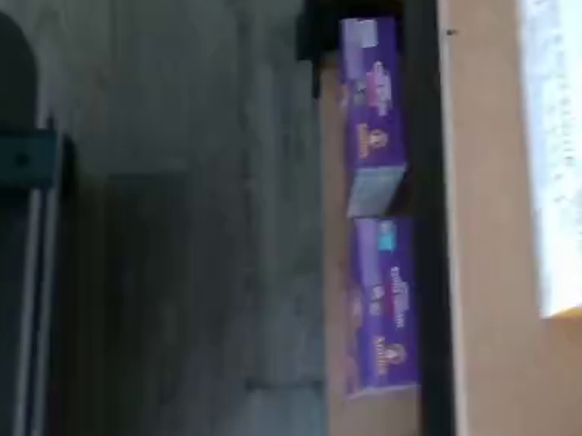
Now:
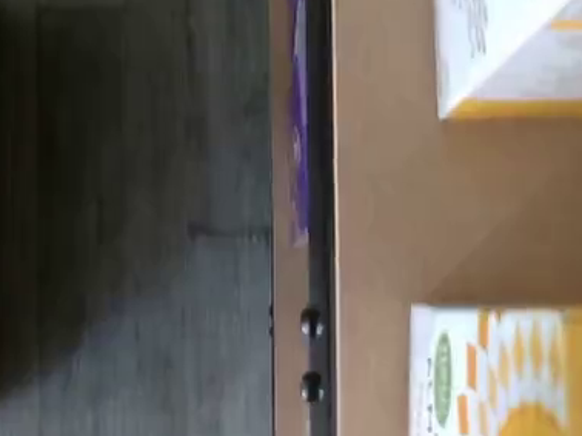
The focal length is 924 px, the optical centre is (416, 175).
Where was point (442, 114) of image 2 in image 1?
[545, 314]
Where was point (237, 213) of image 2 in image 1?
[291, 367]
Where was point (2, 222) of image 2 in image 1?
[68, 381]
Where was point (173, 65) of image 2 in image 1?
[231, 226]
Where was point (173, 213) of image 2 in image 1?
[229, 368]
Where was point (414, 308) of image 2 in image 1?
out of view
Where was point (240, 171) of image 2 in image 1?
[293, 326]
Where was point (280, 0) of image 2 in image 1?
[333, 165]
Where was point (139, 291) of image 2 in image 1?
out of view
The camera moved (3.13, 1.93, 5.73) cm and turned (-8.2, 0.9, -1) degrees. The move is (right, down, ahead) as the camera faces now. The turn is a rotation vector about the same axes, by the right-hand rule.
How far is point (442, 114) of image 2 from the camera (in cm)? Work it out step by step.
Same point in image 1: (545, 314)
Lens distortion: small
Corrected for the turn = (545, 314) rotated by (8.2, -0.9, 1) degrees = (528, 183)
Parallax in x = 528 − 442 = 86 px
Pixels from centre = 528 − 416 = 112 px
Depth = (focal length × move right − pixels from centre × move ahead) / parallax = (924 × 3.13 − 112 × 5.73) / 86 = (2892.12 − 641.76) / 86 = 2250.36 / 86 = 26.2 cm
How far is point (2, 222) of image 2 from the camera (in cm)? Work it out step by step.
Same point in image 1: (68, 381)
Lens distortion: small
Corrected for the turn = (68, 381) rotated by (8.2, -0.9, 1) degrees = (56, 240)
Parallax in x = 56 − 2 = 54 px
Pixels from centre = 56 − 416 = -360 px
Depth = (focal length × move right − pixels from centre × move ahead) / parallax = (924 × 3.13 − (-360) × 5.73) / 54 = (2892.12 − (-2062.8)) / 54 = 4954.92 / 54 = 91.8 cm
